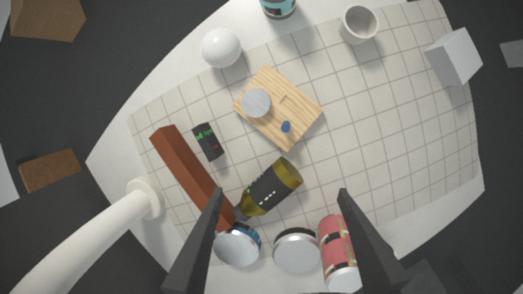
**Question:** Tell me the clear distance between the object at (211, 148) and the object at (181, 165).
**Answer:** 3.1 cm

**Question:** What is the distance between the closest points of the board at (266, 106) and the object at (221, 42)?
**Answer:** 3.4 cm

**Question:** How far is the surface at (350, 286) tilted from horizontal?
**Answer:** 0 deg

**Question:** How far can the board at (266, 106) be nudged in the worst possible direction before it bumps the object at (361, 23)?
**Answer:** 10.1 cm

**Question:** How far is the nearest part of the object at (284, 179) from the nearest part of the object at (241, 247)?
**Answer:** 2.3 cm

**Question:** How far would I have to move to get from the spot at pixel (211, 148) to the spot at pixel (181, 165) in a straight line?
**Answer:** 5.2 cm

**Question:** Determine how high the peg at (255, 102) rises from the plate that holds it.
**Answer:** 1.4 cm

